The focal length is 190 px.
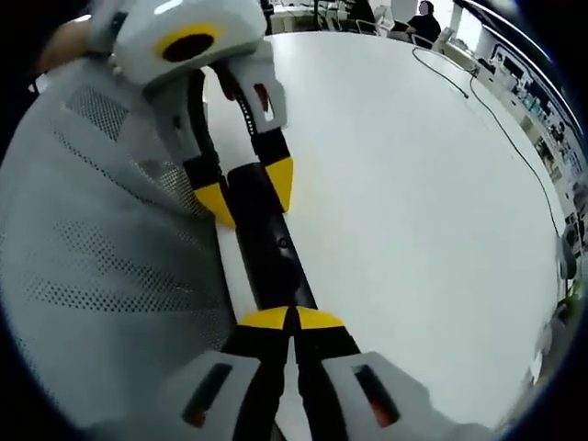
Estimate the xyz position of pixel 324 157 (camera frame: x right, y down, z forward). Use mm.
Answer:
(33, -64, 187)

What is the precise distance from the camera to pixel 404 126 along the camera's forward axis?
0.207m

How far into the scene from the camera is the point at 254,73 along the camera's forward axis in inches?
3.65

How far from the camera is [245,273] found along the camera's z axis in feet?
0.484

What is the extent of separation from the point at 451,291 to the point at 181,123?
0.255m

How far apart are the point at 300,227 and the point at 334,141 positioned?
10.7 centimetres

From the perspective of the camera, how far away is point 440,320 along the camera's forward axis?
11.8 centimetres

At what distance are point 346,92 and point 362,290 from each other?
0.271 metres

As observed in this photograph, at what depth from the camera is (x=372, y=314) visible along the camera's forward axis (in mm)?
128

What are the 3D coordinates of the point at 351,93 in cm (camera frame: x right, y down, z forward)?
(8.9, -19.3, 23.8)

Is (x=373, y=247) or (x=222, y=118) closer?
(x=373, y=247)

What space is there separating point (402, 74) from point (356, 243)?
41.2 centimetres

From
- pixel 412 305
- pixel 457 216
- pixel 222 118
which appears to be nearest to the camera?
pixel 412 305

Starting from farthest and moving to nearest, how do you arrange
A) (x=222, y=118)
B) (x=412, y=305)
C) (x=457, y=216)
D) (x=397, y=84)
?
(x=397, y=84), (x=222, y=118), (x=457, y=216), (x=412, y=305)

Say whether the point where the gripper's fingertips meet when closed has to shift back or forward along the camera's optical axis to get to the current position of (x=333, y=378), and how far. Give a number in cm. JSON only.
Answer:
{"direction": "back", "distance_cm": 8.2}

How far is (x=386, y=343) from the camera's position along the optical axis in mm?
118

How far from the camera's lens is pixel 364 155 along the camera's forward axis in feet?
0.613

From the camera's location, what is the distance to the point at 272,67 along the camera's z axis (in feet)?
0.304

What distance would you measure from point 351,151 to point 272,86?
117 millimetres

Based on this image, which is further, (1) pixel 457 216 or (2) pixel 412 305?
(1) pixel 457 216

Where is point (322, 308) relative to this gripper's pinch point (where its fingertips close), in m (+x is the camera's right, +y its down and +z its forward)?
(0.012, 0.011, 0.006)

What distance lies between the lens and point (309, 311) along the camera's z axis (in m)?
0.098

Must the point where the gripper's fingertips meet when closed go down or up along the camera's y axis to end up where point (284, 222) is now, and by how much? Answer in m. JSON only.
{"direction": "up", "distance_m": 0.053}

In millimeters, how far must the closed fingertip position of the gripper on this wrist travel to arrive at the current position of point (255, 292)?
39

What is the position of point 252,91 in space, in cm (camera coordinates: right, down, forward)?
(-2.5, -8.1, 10.0)

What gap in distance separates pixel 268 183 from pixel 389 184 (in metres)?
0.116
